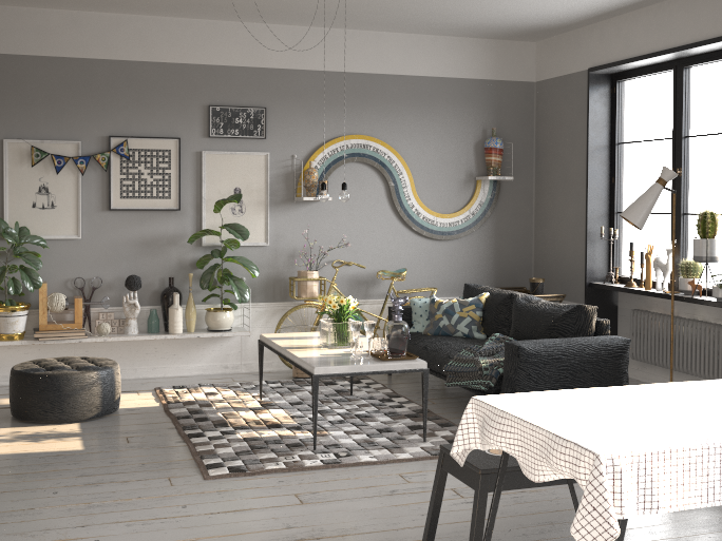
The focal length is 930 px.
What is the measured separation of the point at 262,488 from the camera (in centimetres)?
483

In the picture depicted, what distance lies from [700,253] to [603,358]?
1192mm

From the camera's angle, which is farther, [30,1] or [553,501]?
[30,1]

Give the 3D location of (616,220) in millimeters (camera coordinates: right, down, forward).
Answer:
(2190, -426, 7983)

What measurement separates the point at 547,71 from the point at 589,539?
6659 millimetres

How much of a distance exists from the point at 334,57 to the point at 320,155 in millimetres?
877

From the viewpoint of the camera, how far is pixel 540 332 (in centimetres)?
652

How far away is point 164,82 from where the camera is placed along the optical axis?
7.70m

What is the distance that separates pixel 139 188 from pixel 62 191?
61cm

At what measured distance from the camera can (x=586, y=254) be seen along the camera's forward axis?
800cm

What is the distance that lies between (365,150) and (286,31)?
1.24 meters

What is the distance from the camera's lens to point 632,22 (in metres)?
7.34

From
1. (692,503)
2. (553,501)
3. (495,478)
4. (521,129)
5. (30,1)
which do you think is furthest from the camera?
(521,129)

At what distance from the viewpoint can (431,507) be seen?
3.95m

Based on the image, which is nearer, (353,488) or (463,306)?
(353,488)

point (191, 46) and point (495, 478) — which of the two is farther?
point (191, 46)

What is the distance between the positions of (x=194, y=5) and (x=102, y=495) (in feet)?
13.3

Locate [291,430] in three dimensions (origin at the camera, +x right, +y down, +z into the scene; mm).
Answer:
(-437, 1013, 5954)

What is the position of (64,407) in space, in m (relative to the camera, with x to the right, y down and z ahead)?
(-1.94, 0.89, 6.14)

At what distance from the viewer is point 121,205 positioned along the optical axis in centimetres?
764

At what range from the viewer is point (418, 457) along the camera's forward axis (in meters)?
5.39

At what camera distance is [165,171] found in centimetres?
773

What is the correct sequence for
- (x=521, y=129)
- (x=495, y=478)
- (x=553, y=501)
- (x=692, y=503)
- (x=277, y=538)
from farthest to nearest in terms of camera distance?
(x=521, y=129) → (x=553, y=501) → (x=277, y=538) → (x=495, y=478) → (x=692, y=503)
